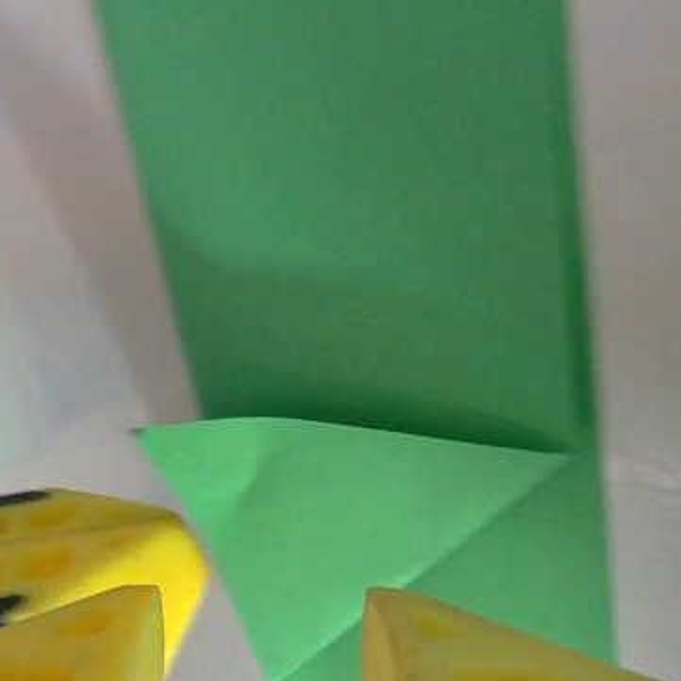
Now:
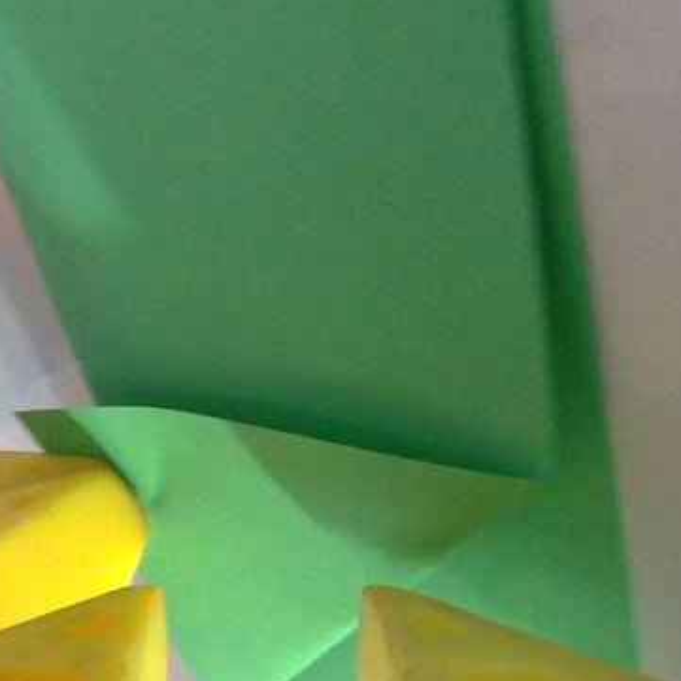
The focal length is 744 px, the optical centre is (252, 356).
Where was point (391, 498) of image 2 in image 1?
[412, 461]
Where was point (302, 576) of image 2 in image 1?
[343, 530]
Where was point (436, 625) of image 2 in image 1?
on the gripper
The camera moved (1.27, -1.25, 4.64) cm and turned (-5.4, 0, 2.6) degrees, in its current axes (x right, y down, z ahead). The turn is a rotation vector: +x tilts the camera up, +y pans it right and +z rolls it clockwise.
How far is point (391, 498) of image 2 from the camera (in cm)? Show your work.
Match in image 1: (412, 461)
Lens distortion: small
Without the rotation = (412, 461) rotated by (5.4, 0, -2.6) degrees = (414, 383)
Shift in y = 383 − 498 = -115 px
Pixels from centre = 383 − 356 = 27 px
Depth = (focal length × move down − pixels from centre × move ahead) / shift = (744 × (-1.25) − 27 × 4.64) / (-115) = (-930 − 125.28) / (-115) = -1055.28 / (-115) = 9.2 cm
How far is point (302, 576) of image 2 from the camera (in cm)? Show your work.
Match in image 1: (343, 530)
Lens distortion: small
Without the rotation = (343, 530) rotated by (5.4, 0, -2.6) degrees = (348, 453)
Shift in y = 453 − 576 = -123 px
Pixels from centre = 453 − 356 = 97 px
Depth = (focal length × move down − pixels from centre × move ahead) / shift = (744 × (-1.25) − 97 × 4.64) / (-123) = (-930 − 450.08) / (-123) = -1380.08 / (-123) = 11.2 cm
